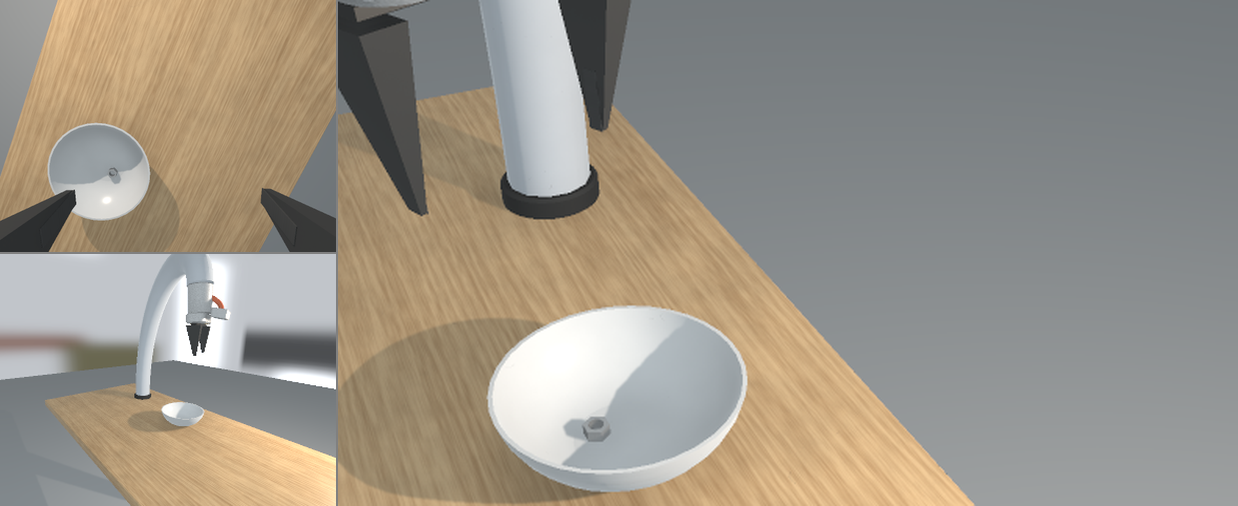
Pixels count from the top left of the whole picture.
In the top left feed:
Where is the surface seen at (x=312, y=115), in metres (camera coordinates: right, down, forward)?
(0.267, -0.019, 0.388)

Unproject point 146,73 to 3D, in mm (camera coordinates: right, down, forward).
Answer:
(-38, -94, 378)

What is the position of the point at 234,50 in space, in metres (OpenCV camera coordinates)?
(0.117, -0.132, 0.371)

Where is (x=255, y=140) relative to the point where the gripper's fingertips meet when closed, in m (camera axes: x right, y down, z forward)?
(0.164, -0.007, 0.289)

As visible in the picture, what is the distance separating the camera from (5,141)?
109.7 centimetres

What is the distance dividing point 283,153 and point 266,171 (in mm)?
46

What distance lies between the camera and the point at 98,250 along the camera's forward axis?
1.414 feet

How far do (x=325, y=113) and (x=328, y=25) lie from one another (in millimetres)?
155

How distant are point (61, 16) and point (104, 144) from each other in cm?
23.2

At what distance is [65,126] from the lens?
1.289 ft

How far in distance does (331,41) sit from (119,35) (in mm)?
371

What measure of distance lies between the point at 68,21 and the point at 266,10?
1.118ft

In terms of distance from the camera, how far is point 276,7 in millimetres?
360

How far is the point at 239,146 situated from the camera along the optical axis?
1.303 feet

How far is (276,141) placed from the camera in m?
0.395

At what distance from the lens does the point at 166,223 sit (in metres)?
0.422

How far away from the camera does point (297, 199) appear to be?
113.8cm

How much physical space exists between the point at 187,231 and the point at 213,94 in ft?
0.898

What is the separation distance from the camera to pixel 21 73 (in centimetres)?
104.5
